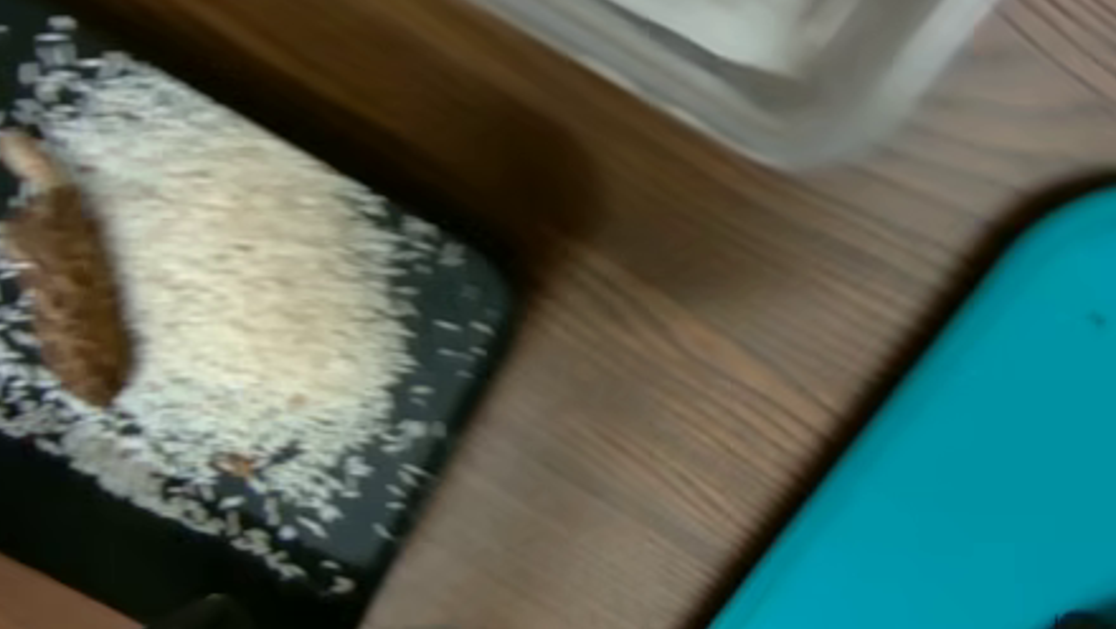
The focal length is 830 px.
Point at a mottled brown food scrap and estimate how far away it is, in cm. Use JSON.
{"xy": [54, 247], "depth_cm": 25.6}
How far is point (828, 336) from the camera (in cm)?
27.0
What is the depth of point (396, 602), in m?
0.33
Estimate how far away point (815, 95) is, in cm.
16.3
